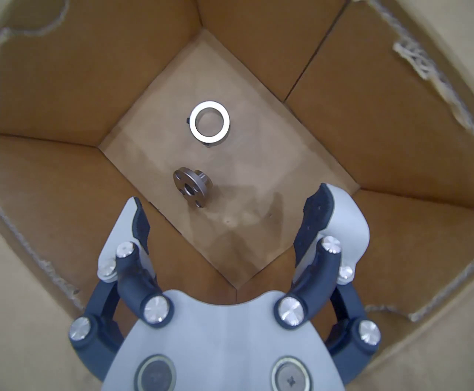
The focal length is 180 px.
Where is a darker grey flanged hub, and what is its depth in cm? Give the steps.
Position in the image: (192, 184)
Edges: (180, 168), (207, 200)
Apparent span = sqrt((207 - 180)^2 + (200 - 168)^2) = 42 px
Physical span ≈ 4.8 cm
Depth = focal length * physical span / apparent span = 180 * 4.8 / 42 = 20.6 cm
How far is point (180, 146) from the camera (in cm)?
23.1
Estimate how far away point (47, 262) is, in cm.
10.3
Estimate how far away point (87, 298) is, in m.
0.106
